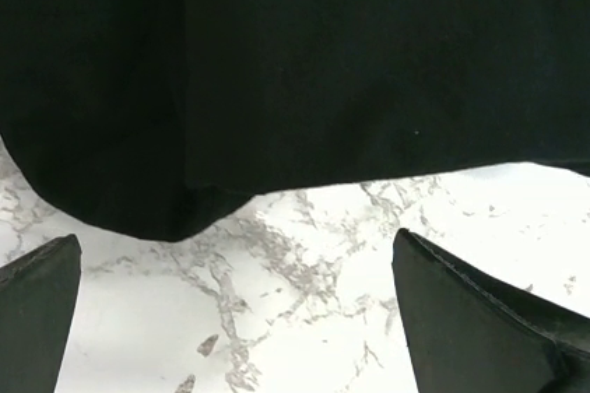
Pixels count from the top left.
Is the gripper pointing at the black cloth at column 264, row 76 tightly enough, meaning within 2 inches? Yes or no? -> yes
What is the remaining forward travel for the fingers to reach the black cloth at column 264, row 76 (inches)? -> Approx. 1.7 inches.
